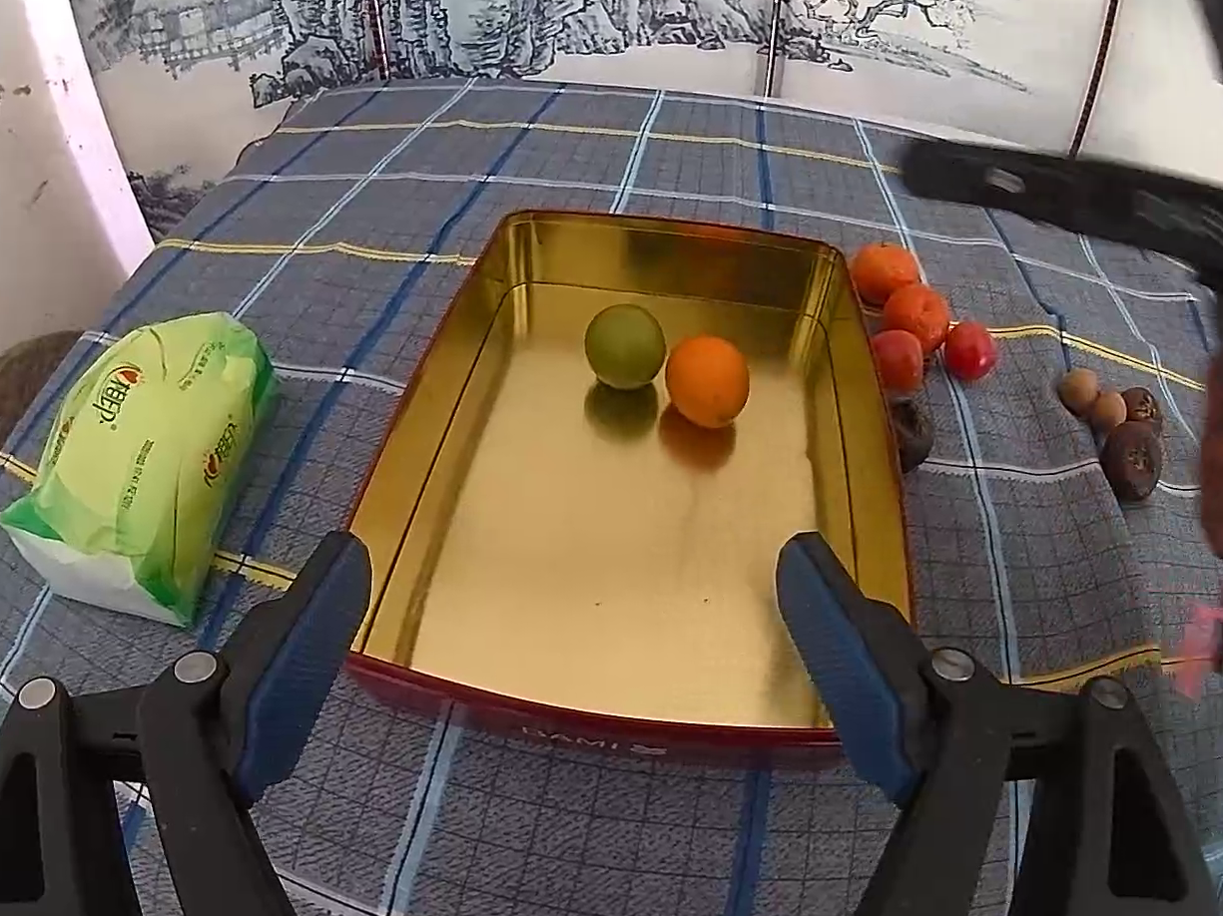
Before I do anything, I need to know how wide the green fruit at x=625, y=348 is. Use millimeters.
roughly 35 millimeters

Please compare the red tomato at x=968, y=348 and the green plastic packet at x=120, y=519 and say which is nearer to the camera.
the green plastic packet

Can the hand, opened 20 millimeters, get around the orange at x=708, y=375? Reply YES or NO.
NO

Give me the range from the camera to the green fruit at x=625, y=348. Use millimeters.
roughly 261 millimeters

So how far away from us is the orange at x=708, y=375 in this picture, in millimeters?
roughly 253 millimeters

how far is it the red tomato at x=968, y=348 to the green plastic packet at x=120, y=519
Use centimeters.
roughly 38.5 centimeters

